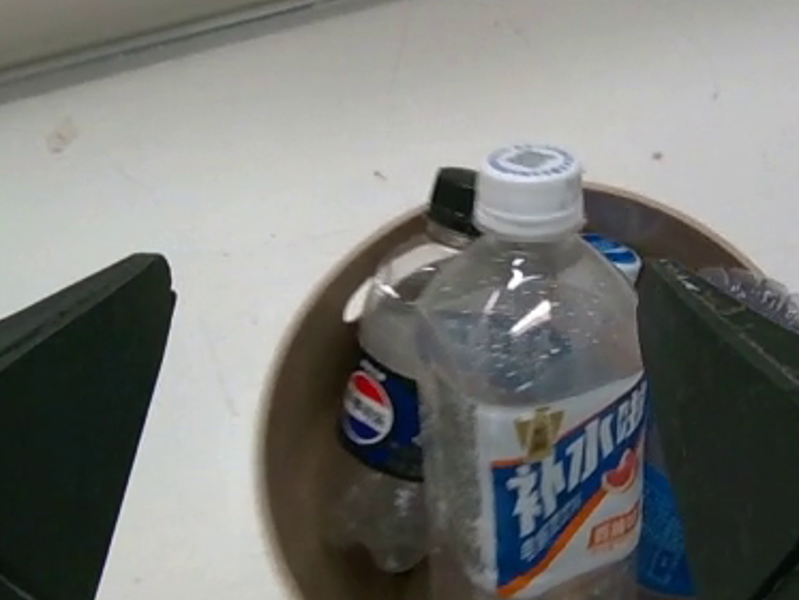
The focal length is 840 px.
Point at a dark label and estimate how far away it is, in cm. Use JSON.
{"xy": [382, 421], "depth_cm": 30.8}
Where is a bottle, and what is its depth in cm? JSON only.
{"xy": [534, 382], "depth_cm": 22.9}
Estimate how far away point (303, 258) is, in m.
0.601
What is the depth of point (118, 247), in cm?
61.4
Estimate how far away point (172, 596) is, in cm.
48.8
